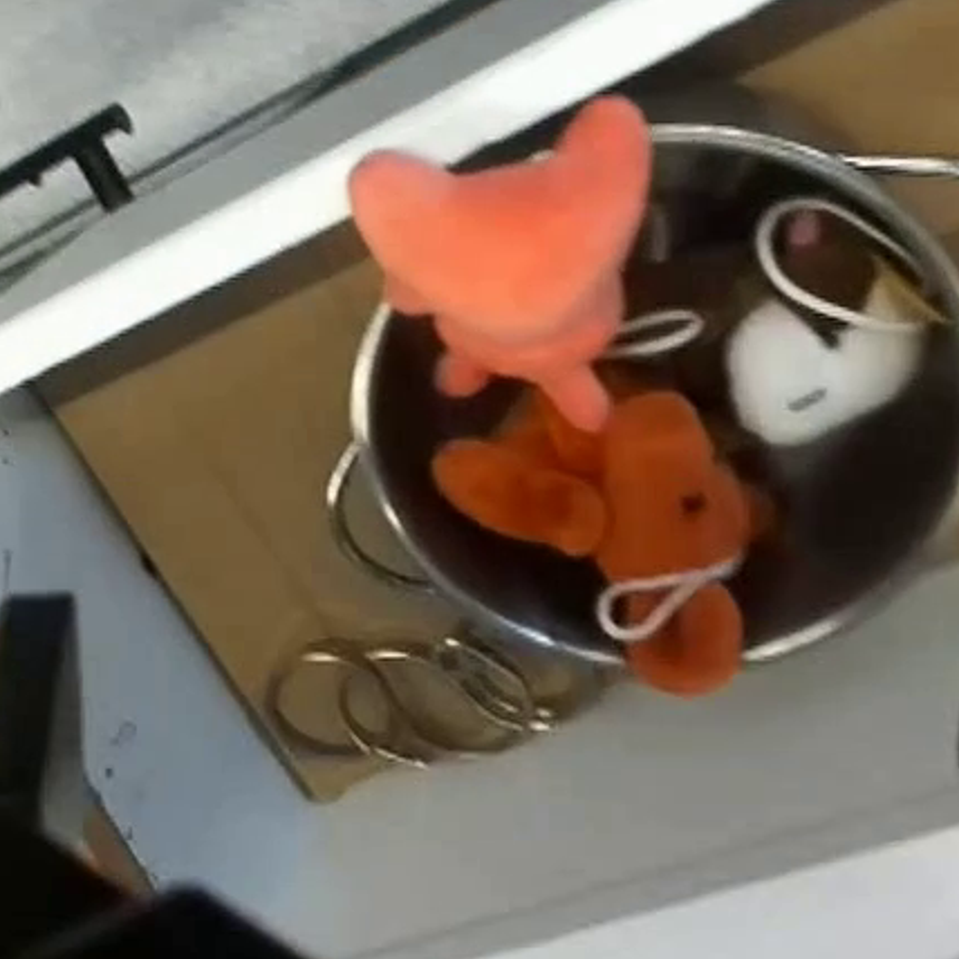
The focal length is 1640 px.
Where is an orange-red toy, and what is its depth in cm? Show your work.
Position in the image: (626, 494)
Edge pixels: (521, 406), (737, 608)
Apparent span = √((737 - 521)² + (608 - 406)²) = 296 px
True span ≈ 6.4 cm
Depth = focal length × true span / apparent span = 1640 × 6.4 / 296 = 35.5 cm
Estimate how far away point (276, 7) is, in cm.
85.6
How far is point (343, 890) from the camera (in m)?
0.388
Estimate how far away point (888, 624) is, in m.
0.362
